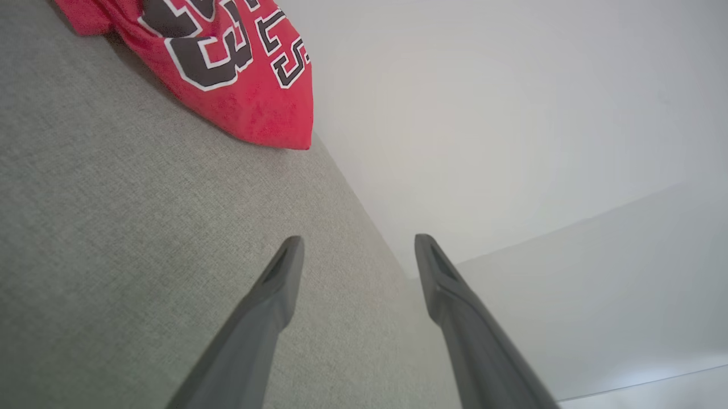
What's the z-distance of the point at x=399, y=40 from the camera?
a) 51.7 centimeters
b) 87.4 centimeters
c) 30.6 centimeters
a
What's the z-distance of the point at x=422, y=108 from the camera?
a) 28.3 centimeters
b) 13.7 centimeters
c) 58.4 centimeters
c
What's the z-distance of the point at x=542, y=196 from the camera?
a) 8.7 centimeters
b) 34.2 centimeters
c) 67.8 centimeters
d) 17.3 centimeters
c
